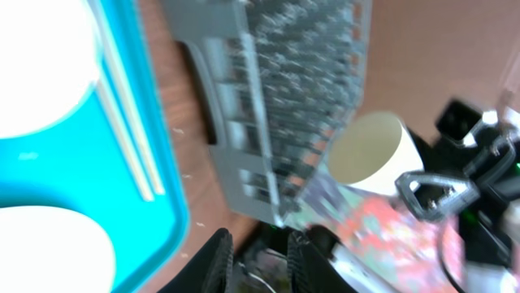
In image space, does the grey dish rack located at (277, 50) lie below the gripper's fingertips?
No.
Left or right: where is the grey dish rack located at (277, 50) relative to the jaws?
That's right.
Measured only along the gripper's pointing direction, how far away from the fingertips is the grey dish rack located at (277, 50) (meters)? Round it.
The grey dish rack located at (277, 50) is 0.41 m ahead.
